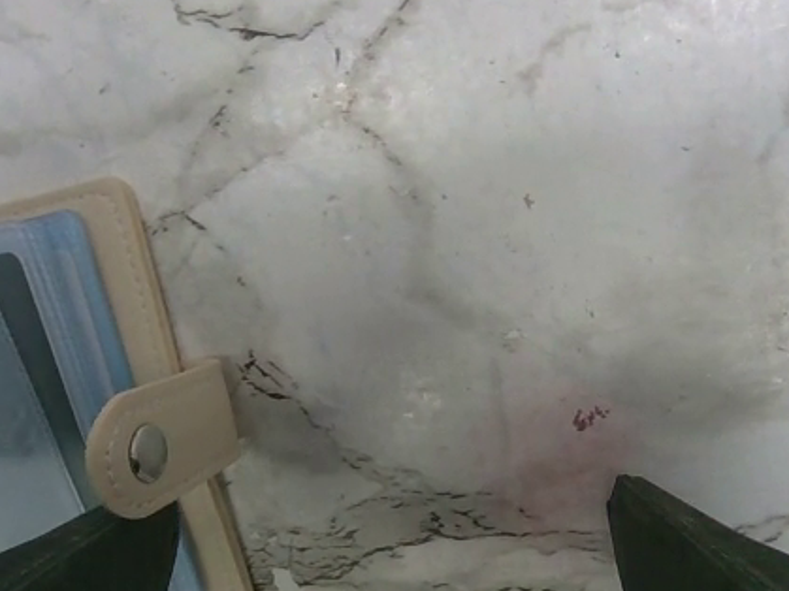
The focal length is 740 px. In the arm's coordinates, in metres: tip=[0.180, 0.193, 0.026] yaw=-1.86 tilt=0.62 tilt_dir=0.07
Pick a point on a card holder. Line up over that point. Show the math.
Card holder: pixel (0, 379)
Spot straight below the gripper: (410, 473)
Gap right in the image ≈ -0.089 m
Gap up in the image ≈ 0.021 m
Image right, in the arm's axes = (cos(yaw), sin(yaw)) = (cos(-1.86), sin(-1.86)) = (-0.285, -0.958)
Image up, in the arm's axes = (-sin(yaw), cos(yaw)) = (0.958, -0.285)
Move = gap right × image right + gap up × image up = -0.089 × (-0.285, -0.958) + 0.021 × (0.958, -0.285) = (0.045, 0.079) m
Goal = tip + move = (0.180, 0.193) + (0.045, 0.079) = (0.225, 0.272) m
Distance to move = √(0.045² + 0.079²) = 0.091 m
Already lined up (within 0.02 m)? 0.091 ≥ 0.02, so no
